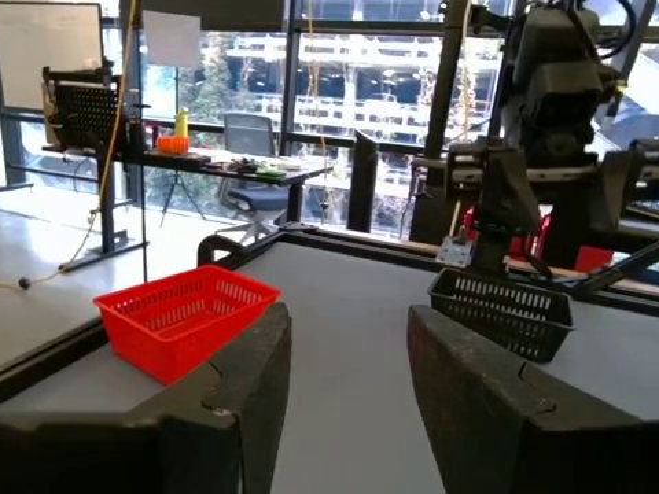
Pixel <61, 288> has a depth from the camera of 2.440m.
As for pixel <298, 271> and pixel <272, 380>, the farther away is pixel <298, 271>.
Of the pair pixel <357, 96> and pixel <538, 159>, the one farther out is pixel <357, 96>.
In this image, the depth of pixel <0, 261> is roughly 2.699m.
